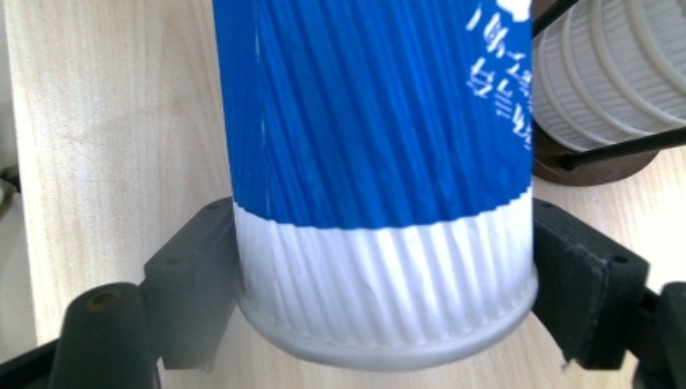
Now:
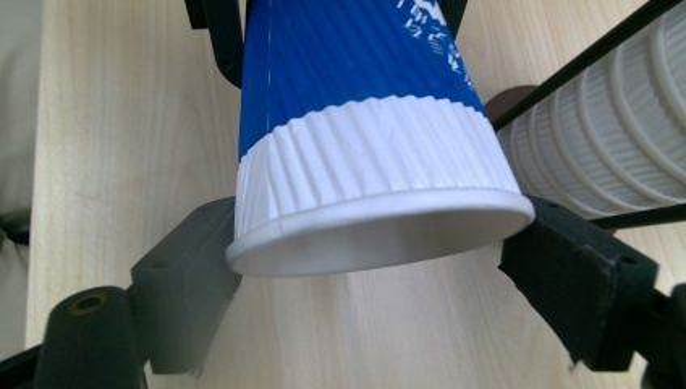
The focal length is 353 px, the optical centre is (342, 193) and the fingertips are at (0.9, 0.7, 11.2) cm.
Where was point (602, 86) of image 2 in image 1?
out of view
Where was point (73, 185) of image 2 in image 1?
[58, 127]
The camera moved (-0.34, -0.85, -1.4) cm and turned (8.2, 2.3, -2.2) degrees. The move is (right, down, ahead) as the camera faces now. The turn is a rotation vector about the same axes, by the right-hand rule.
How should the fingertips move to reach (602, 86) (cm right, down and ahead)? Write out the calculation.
In image 1: out of view, so can't triangulate
Depth by eye ≈ 13.5 cm
Right of the camera ≈ 10.1 cm
Down from the camera ≈ -4.1 cm
From the fingertips = (right, down, depth) - fingertips = (10.1, -4.1, 13.5) - (0.9, 0.7, 11.2) = (9.2, -4.8, 2.3) cm
Between the fingers? no
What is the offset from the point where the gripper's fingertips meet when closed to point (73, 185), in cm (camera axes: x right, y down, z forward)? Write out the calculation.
In image 1: (58, 127)
Lens distortion: small
Without the rotation = (58, 127) rotated by (-8.2, -2.3, 2.2) degrees = (41, 166)
Shift in x = 41 - 73 = -32 px
Pixels from centre = 41 - 342 = -301 px
Depth = (focal length * move right - pixels from centre * move ahead) / shift = (353 * (-0.34) - (-301) * (-1.4)) / (-32) = (-120.02 - 421.4) / (-32) = -541.42 / (-32) = 16.9 cm
Right of the camera = (x - centre x) * depth / focal length = (73 - 342) * 16.9 / 353 = -12.9 cm
Down from the camera = (y - centre y) * depth / focal length = (185 - 193) * 16.9 / 353 = -0.4 cm
From the fingertips = (right, down, depth) - fingertips = (-12.9, -0.4, 16.9) - (0.9, 0.7, 11.2) = (-13.8, -1.1, 5.7) cm
Between the fingers? no
